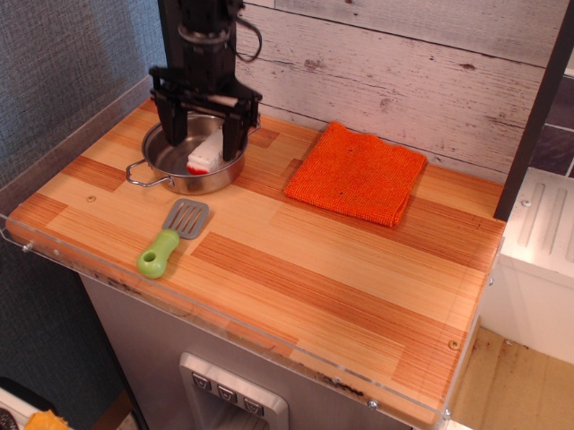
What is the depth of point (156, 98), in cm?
47.8
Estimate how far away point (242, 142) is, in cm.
49.6
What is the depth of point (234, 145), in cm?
47.2
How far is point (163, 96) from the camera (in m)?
0.465
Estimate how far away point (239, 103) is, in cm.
45.9
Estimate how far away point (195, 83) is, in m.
0.448
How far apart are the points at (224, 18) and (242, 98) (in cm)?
6.3
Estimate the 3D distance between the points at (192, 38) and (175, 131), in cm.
9.9
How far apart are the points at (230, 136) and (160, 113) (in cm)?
6.5
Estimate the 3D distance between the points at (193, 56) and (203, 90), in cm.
2.8
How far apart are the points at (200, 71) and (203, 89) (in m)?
0.016
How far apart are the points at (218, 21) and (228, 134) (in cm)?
9.4
